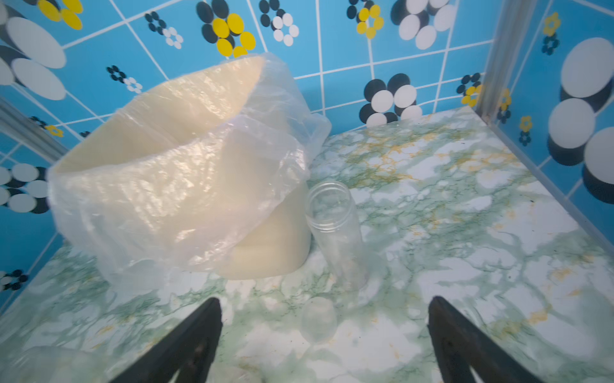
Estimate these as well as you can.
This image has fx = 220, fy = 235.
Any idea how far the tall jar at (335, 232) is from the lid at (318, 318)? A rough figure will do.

164 mm.

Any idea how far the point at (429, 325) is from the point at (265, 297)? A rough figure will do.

314 mm.

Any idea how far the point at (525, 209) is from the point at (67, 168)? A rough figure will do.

606 mm.

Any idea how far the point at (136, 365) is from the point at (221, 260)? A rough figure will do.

134 mm.

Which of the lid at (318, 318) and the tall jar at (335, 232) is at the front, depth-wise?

The tall jar.

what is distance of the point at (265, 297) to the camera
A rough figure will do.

349 mm.

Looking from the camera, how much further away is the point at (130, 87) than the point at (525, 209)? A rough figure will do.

180 mm.

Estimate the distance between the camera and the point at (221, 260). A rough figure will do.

195 mm.

